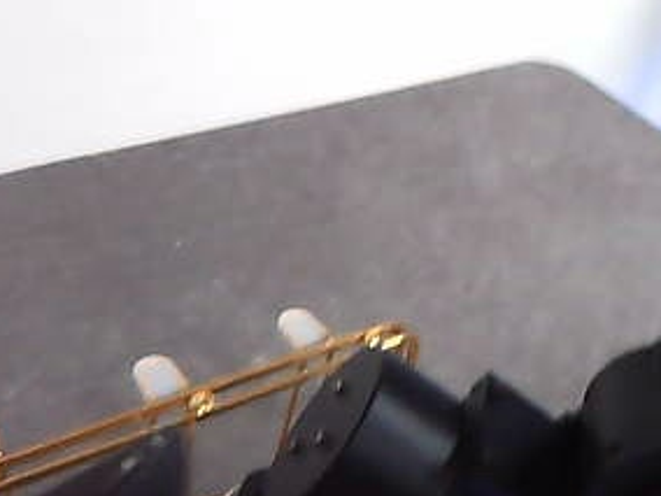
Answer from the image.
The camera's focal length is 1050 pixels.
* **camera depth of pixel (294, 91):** 102 cm
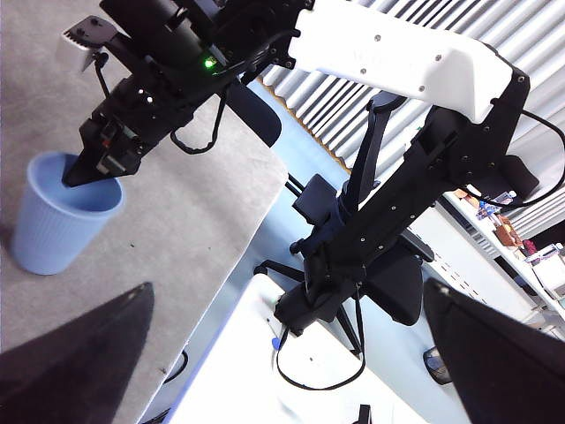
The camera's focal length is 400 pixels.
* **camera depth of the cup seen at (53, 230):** 36 cm
